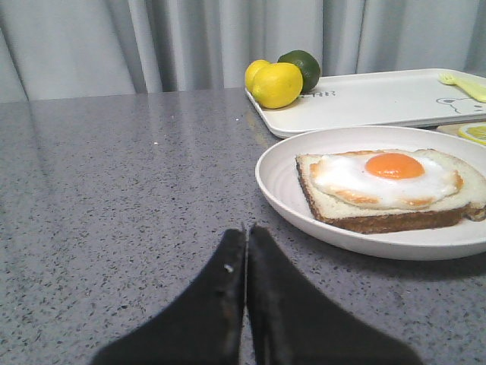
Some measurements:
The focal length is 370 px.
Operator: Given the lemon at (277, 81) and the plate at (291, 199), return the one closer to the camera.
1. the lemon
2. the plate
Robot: 2. the plate
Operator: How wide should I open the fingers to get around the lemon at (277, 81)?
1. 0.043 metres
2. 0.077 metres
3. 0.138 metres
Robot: 2. 0.077 metres
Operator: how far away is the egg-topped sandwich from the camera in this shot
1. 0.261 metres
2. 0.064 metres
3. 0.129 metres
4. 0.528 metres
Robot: 1. 0.261 metres
